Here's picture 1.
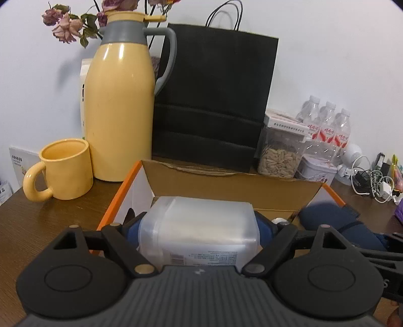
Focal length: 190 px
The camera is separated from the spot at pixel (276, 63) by 17 in.
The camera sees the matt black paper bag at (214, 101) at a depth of 16 in.
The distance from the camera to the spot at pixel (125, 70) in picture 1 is 10 in.
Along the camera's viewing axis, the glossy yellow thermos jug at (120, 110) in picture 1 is 11 in out.
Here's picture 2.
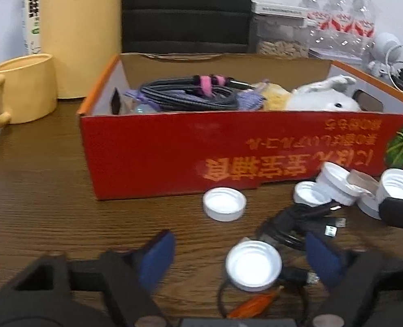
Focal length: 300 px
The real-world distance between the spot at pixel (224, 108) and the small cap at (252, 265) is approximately 5 in.
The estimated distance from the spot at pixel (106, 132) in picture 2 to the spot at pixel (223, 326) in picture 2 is 6 in.
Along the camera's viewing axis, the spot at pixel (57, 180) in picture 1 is 9 in out.
